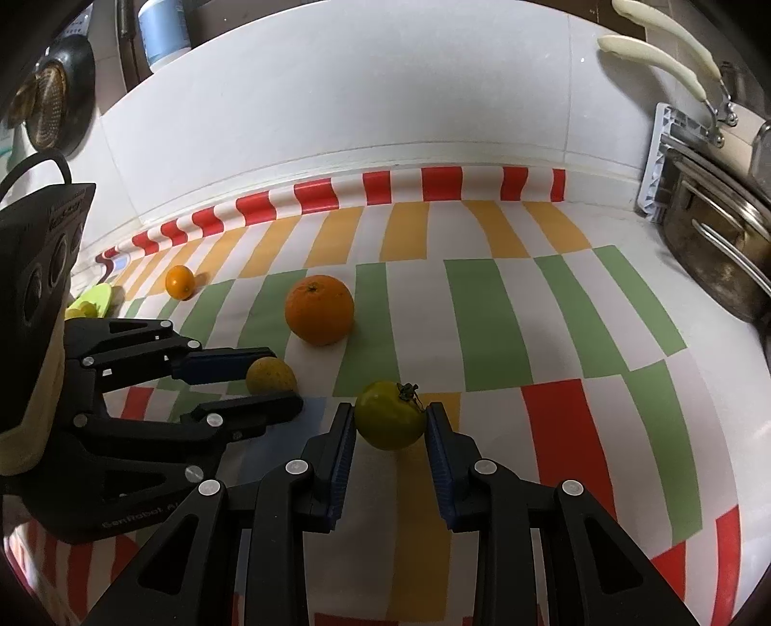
Would it be false to say the green fruit at 389,416 is to the right of the small yellow fruit at 269,374 from the camera's view?

No

To pass between the green fruit at 389,416 and the small yellow fruit at 269,374 without going around either, which side of the green fruit at 389,416 should the fingers skim past, left or right?

Left

Which would a tape measure from the camera show a bigger reading for, the small orange at 319,305 or the green fruit at 389,416?

The small orange

In image coordinates where y increases downward, which object has the smaller y value: the small orange at 319,305 or the green fruit at 389,416?

The small orange

Relative to the green fruit at 389,416, does the small orange at 319,305 belong to the foreground or the background of the shot?

The background

